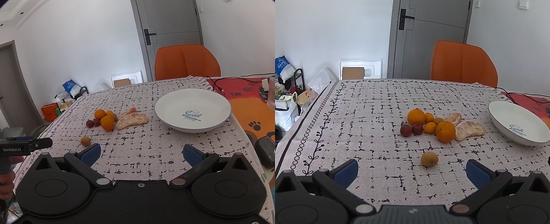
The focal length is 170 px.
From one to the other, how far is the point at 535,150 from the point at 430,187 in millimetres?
299

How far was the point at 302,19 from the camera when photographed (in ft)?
4.200

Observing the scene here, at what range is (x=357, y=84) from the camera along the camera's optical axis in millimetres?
543

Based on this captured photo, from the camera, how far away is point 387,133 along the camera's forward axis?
0.331 meters

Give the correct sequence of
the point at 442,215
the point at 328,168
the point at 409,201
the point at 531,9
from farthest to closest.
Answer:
the point at 531,9
the point at 328,168
the point at 409,201
the point at 442,215

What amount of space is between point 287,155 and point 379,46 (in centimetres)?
161.8

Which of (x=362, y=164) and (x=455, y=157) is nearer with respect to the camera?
(x=362, y=164)

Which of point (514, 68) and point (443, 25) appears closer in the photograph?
point (514, 68)

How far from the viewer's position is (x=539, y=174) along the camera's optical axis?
0.072 metres

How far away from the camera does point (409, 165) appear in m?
0.261

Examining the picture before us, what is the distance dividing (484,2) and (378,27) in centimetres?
115.5

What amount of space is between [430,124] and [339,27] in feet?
5.408

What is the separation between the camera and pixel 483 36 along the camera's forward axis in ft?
4.724

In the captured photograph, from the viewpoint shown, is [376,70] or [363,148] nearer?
[363,148]

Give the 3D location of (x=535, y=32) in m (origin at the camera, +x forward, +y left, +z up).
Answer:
(0.808, -0.859, 0.576)

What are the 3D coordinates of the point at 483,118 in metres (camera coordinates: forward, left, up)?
(0.430, -0.196, -0.016)

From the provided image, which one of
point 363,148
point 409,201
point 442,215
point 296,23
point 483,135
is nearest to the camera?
point 442,215

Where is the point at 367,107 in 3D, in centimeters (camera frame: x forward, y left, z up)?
(40.8, 11.3, 1.2)

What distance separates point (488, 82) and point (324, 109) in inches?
35.71

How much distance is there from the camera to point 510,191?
75 millimetres

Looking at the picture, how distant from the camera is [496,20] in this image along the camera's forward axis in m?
1.208

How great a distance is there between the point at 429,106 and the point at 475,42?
151.1 centimetres

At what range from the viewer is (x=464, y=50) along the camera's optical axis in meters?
0.928
